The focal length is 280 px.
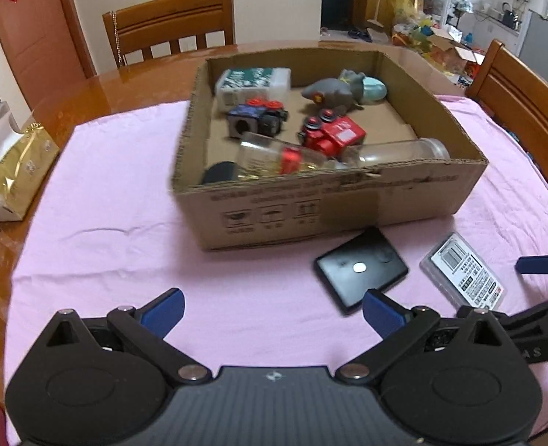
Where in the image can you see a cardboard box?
(350,203)

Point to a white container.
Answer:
(254, 81)

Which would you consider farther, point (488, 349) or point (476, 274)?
point (476, 274)

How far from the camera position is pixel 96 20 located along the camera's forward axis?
1.262 metres

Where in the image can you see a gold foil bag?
(14, 173)

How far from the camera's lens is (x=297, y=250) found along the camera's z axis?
0.727ft

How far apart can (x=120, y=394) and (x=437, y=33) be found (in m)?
3.560

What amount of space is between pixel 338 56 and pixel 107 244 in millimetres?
361

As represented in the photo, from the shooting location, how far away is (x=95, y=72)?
5.206 feet

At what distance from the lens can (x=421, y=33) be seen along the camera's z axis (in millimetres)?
2287

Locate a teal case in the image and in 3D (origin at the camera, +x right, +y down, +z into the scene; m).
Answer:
(374, 88), at (0.132, -0.177, 0.313)

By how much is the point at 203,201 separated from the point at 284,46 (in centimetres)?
48.2

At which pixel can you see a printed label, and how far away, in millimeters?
(465, 273), 193 millimeters

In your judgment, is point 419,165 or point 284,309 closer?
point 419,165

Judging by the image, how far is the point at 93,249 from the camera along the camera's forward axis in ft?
0.732

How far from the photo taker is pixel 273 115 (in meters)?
0.264

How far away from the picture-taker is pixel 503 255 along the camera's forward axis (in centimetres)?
20.8

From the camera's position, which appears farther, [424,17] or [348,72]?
[424,17]

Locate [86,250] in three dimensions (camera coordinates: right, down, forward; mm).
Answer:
(-183, 26, 223)

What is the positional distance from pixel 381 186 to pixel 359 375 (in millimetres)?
149

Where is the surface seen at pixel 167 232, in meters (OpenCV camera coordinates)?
(-0.095, 0.008, 0.233)

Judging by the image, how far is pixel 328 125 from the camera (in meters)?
0.242

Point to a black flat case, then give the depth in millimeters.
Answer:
(361,269), 203 millimeters
